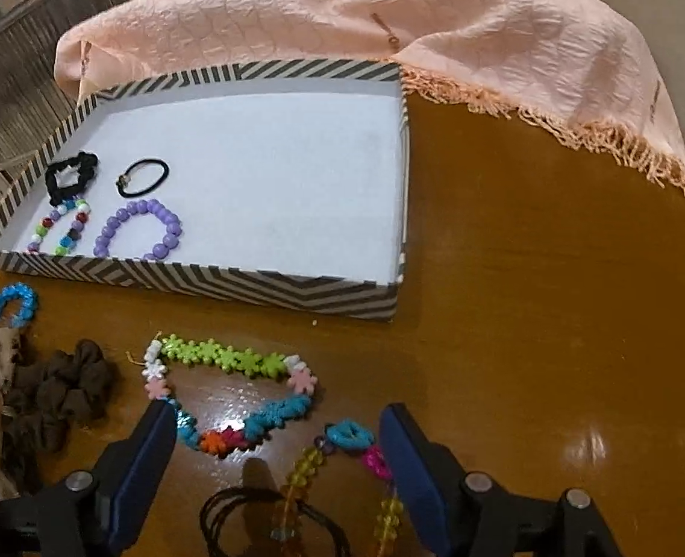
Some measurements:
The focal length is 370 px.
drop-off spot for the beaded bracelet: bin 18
**Question:** Find the depth of the point at (272, 287). I need it in cm.
**Answer:** 17.1 cm

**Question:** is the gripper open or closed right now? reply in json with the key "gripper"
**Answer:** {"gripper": "open"}

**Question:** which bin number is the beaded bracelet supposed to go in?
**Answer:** it should go in bin 18.

**Question:** Find the distance between the striped tray @ (194, 284) and the camera. I need it in cm.
**Answer:** 18.0 cm

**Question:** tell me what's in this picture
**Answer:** a gripper is over a shiny brown table with colorful beaded bracelets and dark hair ties, some of them in a white box with a striped rim, and a peach fringed cloth lies behind it.

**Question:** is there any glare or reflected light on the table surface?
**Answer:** yes, there's a bright patch of reflected light on the right side of the table.

